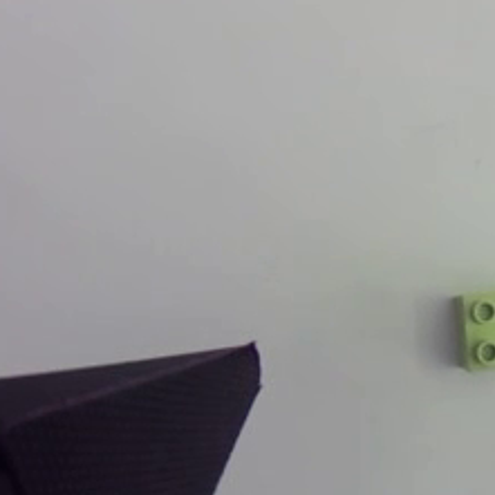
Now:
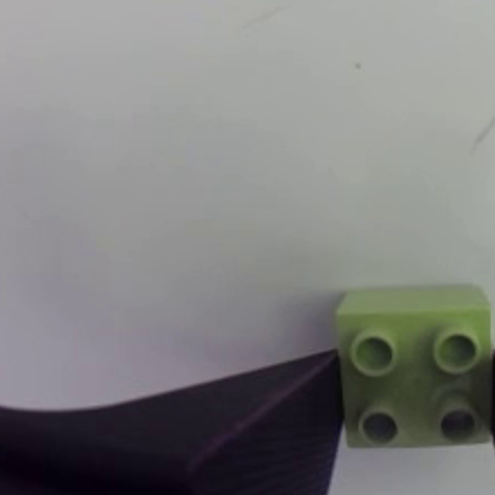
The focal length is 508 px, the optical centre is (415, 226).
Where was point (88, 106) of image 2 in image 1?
[308, 164]
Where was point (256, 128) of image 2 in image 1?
[422, 191]
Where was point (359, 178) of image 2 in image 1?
[478, 221]
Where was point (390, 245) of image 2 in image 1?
[493, 257]
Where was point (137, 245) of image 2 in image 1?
[340, 251]
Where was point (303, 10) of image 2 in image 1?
[448, 130]
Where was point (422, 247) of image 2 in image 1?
out of view
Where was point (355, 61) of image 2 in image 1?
[476, 161]
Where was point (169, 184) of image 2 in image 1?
[366, 217]
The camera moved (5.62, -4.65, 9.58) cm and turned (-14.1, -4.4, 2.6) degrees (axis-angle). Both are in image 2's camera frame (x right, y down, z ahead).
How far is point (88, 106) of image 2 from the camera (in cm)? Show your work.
In image 1: (308, 164)
Lens distortion: too large to triangulate
Estimated depth ≈ 11.5 cm
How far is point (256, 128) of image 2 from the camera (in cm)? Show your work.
In image 1: (422, 191)
Lens distortion: too large to triangulate
Estimated depth ≈ 11.6 cm
